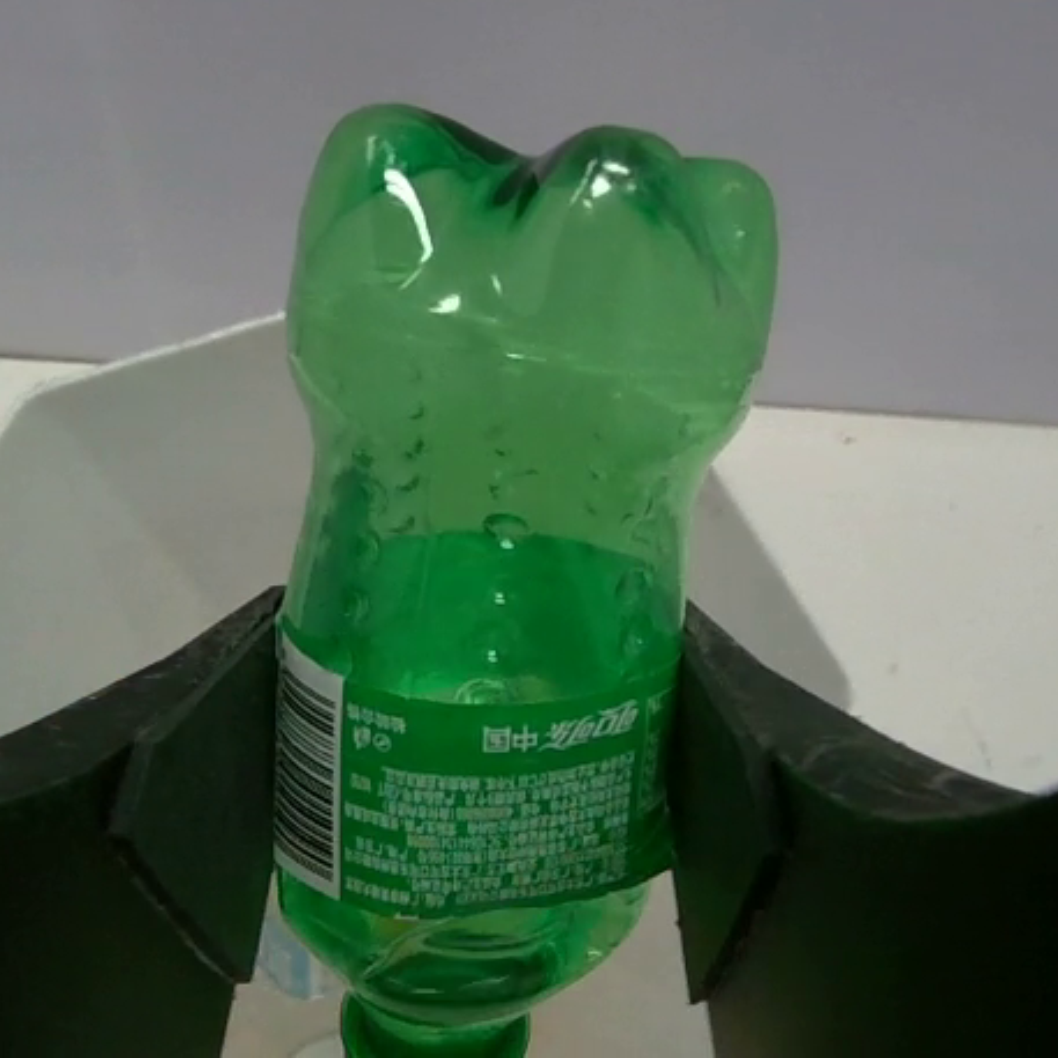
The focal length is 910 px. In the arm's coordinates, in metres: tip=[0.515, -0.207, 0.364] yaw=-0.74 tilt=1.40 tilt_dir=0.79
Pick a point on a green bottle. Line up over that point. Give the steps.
Green bottle: at (494, 644)
Going straight down, the gripper lands at: (477, 613)
Offset right in the picture ≈ -0.004 m
Offset up in the picture ≈ -0.019 m
Picture right, in the arm's axes = (cos(yaw), sin(yaw)) = (cos(-0.74), sin(-0.74)) = (0.738, -0.674)
Picture up, in the arm's axes = (-sin(yaw), cos(yaw)) = (0.674, 0.738)
Move = offset right × picture right + offset up × picture up = -0.004 × (0.738, -0.674) + (-0.019) × (0.674, 0.738) = (-0.016, -0.011) m
Target = tip + move = (0.515, -0.207) + (-0.016, -0.011) = (0.499, -0.218) m
Length of the move = √((-0.016)² + (-0.011)²) = 0.019 m
Lined up before the move (within 0.02 m)? 0.019 < 0.02, so yes
